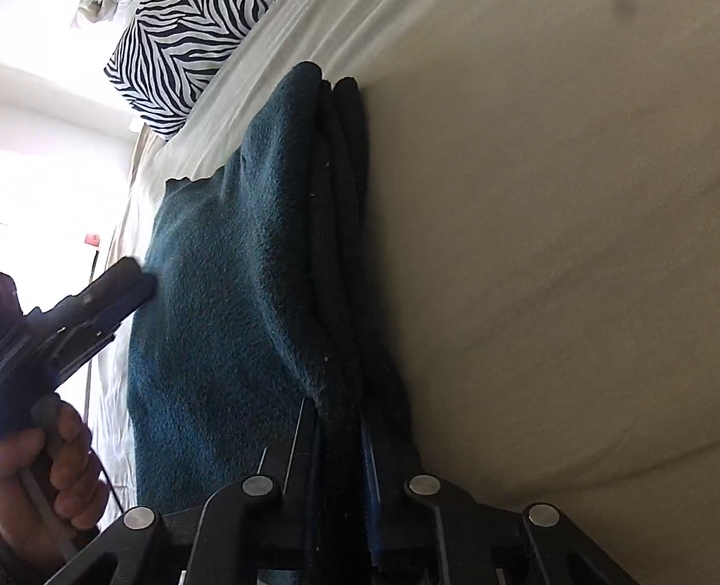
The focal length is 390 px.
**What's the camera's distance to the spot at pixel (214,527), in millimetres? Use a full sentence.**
The camera is separated from the spot at pixel (214,527) by 59mm.

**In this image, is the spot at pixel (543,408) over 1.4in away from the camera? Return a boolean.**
true

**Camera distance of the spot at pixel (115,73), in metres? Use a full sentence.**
Looking through the camera, the spot at pixel (115,73) is about 0.573m away.

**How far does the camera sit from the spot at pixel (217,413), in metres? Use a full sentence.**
Looking through the camera, the spot at pixel (217,413) is about 0.144m away.

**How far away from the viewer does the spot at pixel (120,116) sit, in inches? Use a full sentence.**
In camera coordinates, the spot at pixel (120,116) has a depth of 62.9in.

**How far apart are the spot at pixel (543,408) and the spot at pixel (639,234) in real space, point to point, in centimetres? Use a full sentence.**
Measured point to point, the spot at pixel (543,408) and the spot at pixel (639,234) are 5.0cm apart.

